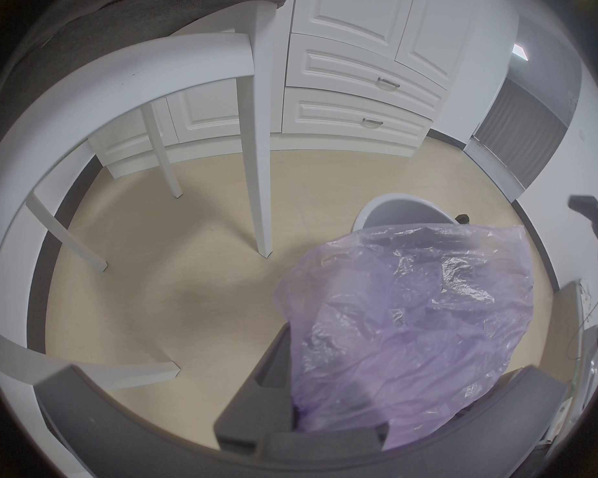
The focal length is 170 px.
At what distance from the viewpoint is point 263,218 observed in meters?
0.273

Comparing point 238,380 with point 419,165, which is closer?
point 238,380

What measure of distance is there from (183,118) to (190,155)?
165 millimetres

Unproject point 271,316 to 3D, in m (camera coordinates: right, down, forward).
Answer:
(-0.057, 0.161, 0.325)

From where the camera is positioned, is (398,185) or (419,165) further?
(419,165)

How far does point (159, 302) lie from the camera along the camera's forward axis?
0.297 meters

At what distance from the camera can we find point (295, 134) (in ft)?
2.022

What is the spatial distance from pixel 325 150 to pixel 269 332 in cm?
74.9

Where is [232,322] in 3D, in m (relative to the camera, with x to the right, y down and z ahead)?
(-0.137, 0.171, 0.306)

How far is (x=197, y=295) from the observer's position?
0.324 metres

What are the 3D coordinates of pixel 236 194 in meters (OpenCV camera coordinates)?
(-0.196, -0.140, 0.497)

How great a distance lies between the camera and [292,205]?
19.58 inches

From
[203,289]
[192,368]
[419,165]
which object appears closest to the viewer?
[192,368]

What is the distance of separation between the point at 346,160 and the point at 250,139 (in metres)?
0.637

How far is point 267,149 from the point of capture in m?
0.182

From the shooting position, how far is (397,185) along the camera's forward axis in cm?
63.8

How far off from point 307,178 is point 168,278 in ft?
1.721

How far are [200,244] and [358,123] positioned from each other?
759 millimetres

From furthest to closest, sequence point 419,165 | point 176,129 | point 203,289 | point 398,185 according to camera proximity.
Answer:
point 419,165
point 398,185
point 176,129
point 203,289

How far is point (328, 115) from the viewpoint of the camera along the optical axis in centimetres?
56.0

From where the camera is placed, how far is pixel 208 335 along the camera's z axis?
284 mm

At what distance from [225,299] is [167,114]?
63.4 cm

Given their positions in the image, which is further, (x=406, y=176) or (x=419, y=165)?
(x=419, y=165)
